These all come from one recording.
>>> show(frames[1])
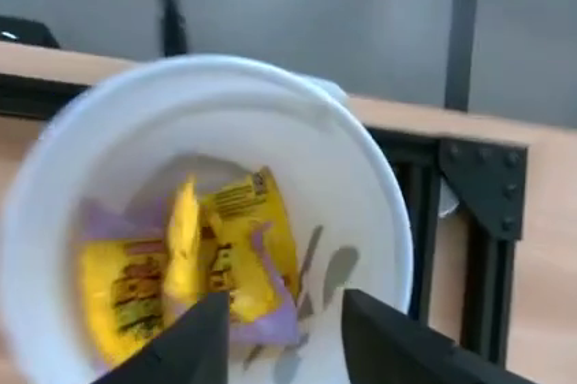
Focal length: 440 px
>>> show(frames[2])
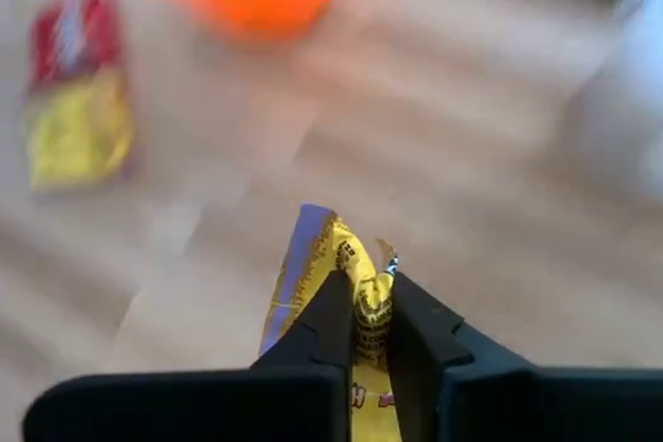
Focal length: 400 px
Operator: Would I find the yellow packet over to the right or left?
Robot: left
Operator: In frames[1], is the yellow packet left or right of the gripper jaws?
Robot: left
